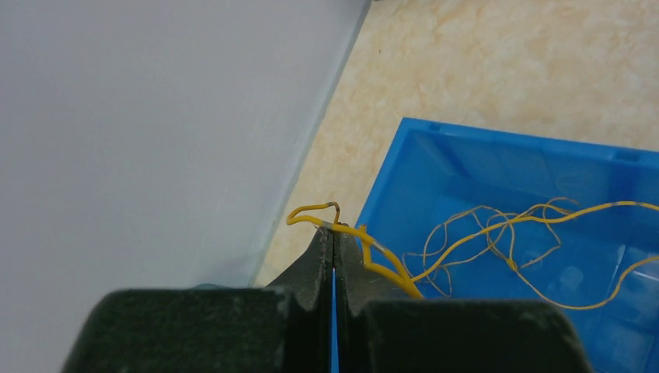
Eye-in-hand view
<question>Camera-to-spot at pixel (72, 294) range?</question>
<answer>15.3 in</answer>
<question>distance from camera to the spot at pixel (256, 264)?</question>
<answer>21.4 in</answer>
<question>Estimate, in the real 3D scene, the distance from the spot at pixel (256, 264) to the spot at pixel (72, 294).</question>
<answer>9.4 in</answer>
<question>what depth is the spot at pixel (142, 334) at</question>
<answer>1.3 in</answer>
<question>When you look at this picture and think about how far things are from the camera, which would you say is nearer, the spot at pixel (401, 142) or the spot at pixel (214, 104)?</question>
<answer>The spot at pixel (401, 142)</answer>
<question>So how far away from us is the spot at pixel (91, 245) in this picture?</question>
<answer>15.4 in</answer>
<question>What depth does the camera see the spot at pixel (272, 49) at?</question>
<answer>20.0 in</answer>
<question>What's the straight distance from the spot at pixel (401, 142) over to the spot at pixel (91, 245)?</question>
<answer>14.7 in</answer>
